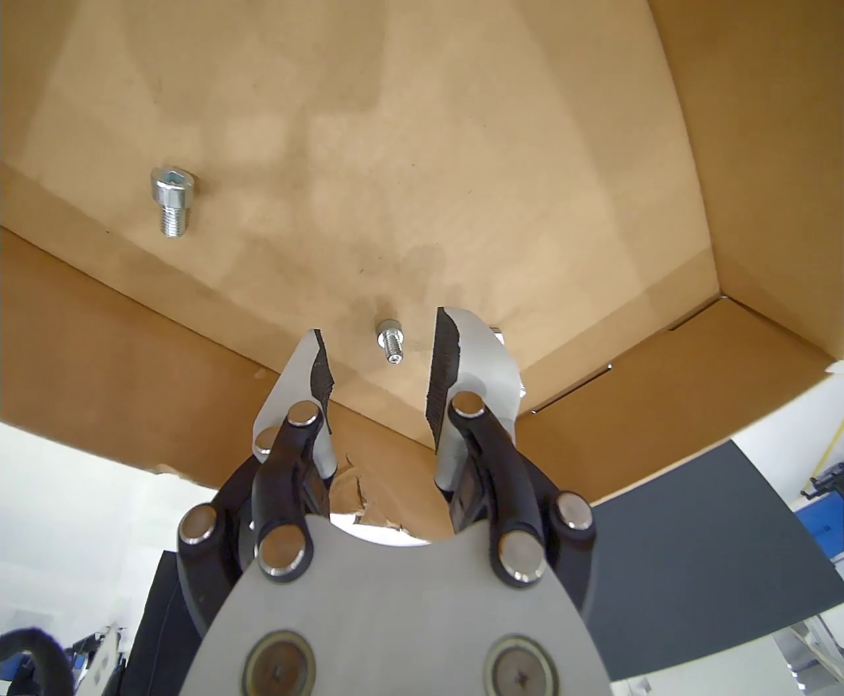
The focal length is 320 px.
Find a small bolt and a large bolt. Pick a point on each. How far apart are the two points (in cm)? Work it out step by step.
Small bolt: pixel (390, 342), depth ≈ 14.6 cm
Large bolt: pixel (173, 198), depth ≈ 9.7 cm
Difference across the image ≈ 8.0 cm
Depth difference = 14.6 - 9.7 = 4.9 cm
Distance = sqrt(difference across the image^2 + depth difference^2) = sqrt(8.0^2 + 4.9^2) = 9.4 cm
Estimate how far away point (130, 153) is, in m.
0.095
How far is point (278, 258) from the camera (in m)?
0.124
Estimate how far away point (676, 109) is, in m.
0.108
